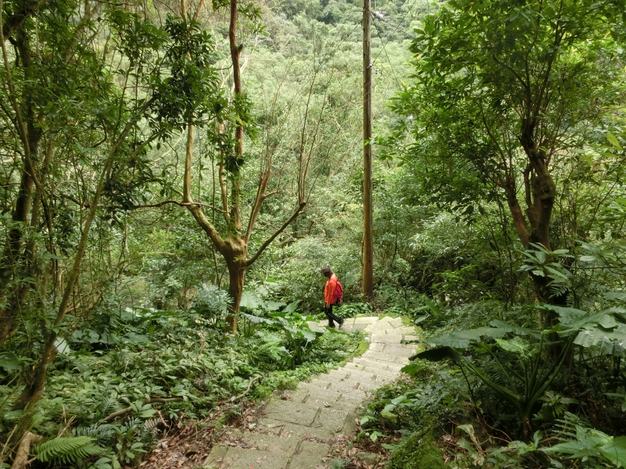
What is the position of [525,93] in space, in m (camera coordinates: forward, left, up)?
(2.95, -1.71, 1.13)

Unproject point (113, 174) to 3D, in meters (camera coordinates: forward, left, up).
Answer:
(3.14, 1.71, 0.52)

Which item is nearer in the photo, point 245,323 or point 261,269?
point 245,323

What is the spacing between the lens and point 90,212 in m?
2.41

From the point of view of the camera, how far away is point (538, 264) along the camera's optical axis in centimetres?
258

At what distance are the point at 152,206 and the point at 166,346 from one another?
1.52m

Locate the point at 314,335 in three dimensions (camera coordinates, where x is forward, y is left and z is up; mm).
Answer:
(5592, -28, -1547)

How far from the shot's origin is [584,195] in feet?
11.2

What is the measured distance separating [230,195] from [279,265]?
5464mm

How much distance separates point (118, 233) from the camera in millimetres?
6364

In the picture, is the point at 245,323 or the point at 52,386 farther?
the point at 245,323

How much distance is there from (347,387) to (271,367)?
972 mm

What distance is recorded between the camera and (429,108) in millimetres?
3592

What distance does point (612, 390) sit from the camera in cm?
210

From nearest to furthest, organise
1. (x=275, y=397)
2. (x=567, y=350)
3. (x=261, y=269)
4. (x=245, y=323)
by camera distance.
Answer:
1. (x=567, y=350)
2. (x=275, y=397)
3. (x=245, y=323)
4. (x=261, y=269)

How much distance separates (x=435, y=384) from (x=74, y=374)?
309 cm

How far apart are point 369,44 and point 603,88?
20.9ft

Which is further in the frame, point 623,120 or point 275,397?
point 275,397

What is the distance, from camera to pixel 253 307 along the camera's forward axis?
6193 mm

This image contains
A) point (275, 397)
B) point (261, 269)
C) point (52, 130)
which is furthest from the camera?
point (261, 269)

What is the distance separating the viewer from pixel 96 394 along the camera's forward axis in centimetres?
293

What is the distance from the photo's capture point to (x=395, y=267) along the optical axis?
31.9ft

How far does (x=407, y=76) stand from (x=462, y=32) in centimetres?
75
